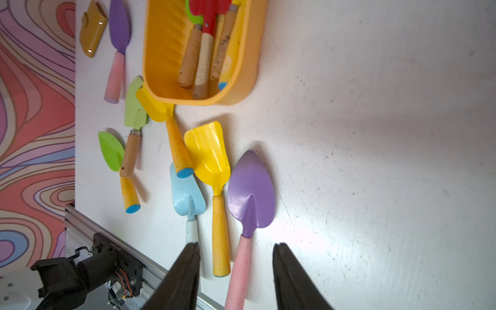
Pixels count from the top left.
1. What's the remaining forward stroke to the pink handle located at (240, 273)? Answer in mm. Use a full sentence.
The pink handle located at (240, 273) lies ahead of the gripper tips, along the gripper axis, by 82 mm.
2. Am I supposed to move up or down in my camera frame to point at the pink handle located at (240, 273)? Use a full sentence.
To aim directly at the pink handle located at (240, 273), the end effector must shift, in its own camera frame, down.
